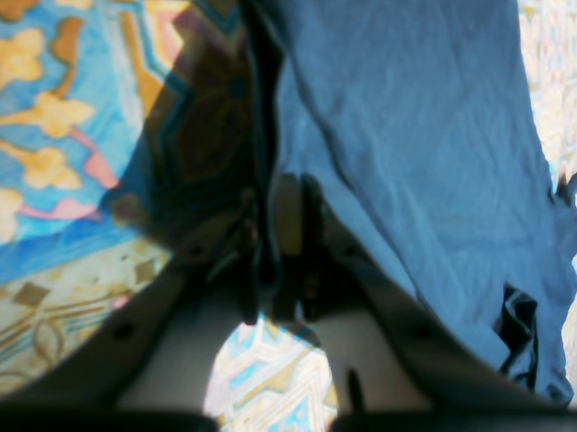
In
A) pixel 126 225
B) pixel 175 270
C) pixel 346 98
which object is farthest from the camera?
pixel 346 98

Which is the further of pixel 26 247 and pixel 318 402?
pixel 318 402

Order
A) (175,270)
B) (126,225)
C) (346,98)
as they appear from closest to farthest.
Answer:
(175,270) < (126,225) < (346,98)

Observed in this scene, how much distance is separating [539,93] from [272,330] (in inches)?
16.12

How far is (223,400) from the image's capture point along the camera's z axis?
15.7cm

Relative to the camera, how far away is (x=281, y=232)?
0.334ft

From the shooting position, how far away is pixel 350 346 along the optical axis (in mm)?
81

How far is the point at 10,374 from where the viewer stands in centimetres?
10.3

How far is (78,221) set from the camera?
112mm

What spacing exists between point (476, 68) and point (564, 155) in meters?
0.338

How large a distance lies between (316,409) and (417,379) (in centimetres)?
16.6

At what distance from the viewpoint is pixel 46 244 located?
10.7 cm

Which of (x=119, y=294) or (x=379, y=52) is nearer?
(x=119, y=294)

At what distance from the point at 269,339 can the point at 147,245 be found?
0.079 metres

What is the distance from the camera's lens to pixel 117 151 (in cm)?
11.8

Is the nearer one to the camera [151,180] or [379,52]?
[151,180]

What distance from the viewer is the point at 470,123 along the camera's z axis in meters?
0.264

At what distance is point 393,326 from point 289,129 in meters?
0.109

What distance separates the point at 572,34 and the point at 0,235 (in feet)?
2.004

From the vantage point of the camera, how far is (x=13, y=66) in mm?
98

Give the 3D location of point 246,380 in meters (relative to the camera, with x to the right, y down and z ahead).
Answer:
(-0.020, 0.078, 0.164)

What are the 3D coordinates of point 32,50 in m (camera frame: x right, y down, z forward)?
(-0.075, -0.048, 0.100)

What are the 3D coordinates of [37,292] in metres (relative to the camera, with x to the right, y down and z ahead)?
(-0.078, 0.024, 0.107)
